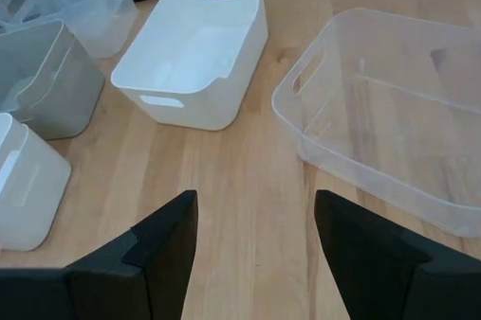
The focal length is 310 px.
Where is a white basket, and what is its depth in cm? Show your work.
Location: (182, 73)
Endpoints: (145, 24), (254, 68)
Apparent size = √((254 − 145)² + (68 − 24)²) = 118 px
Physical size ≈ 15.3 cm
Distance from the camera = focal length × physical size ÷ apparent size = 310 × 15.3 ÷ 118 = 40.2 cm
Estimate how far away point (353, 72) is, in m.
0.35
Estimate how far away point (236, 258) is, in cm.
29.1
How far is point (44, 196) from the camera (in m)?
0.37
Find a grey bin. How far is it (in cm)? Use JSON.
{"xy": [24, 55], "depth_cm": 48.7}
